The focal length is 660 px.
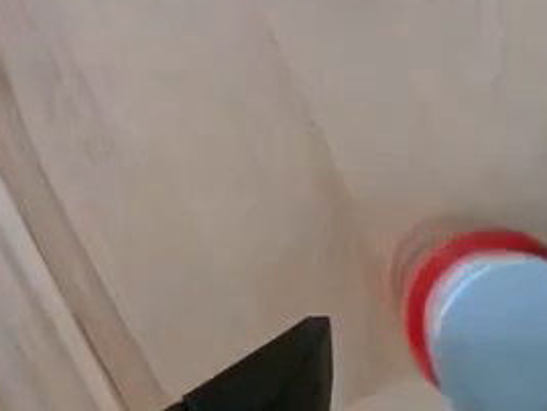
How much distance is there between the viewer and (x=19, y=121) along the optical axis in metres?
0.21

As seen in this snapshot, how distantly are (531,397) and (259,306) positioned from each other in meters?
0.12

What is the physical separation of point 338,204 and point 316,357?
10.8 cm

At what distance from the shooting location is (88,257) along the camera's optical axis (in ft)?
0.68

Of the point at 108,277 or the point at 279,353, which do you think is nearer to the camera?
the point at 279,353

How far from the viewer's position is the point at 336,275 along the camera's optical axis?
0.20 m

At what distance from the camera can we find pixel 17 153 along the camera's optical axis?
0.21 m

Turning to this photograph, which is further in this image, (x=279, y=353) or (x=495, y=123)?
(x=495, y=123)

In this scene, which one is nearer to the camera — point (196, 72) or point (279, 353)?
point (279, 353)

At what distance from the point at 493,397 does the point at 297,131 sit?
0.12 meters

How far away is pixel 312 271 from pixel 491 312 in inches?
4.11

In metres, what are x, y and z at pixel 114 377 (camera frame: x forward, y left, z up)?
(0.205, 0.046, -0.051)

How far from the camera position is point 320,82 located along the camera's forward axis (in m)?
0.20

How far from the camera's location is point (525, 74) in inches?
7.53

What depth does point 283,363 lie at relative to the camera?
88mm

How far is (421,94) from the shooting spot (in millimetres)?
195

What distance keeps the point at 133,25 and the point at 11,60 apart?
0.118 ft

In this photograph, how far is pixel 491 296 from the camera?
0.318 feet

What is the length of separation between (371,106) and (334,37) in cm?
2.3

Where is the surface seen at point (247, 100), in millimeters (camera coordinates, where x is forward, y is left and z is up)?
(202, 7, 31)

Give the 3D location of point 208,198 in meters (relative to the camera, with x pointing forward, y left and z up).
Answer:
(0.203, 0.018, 0.002)
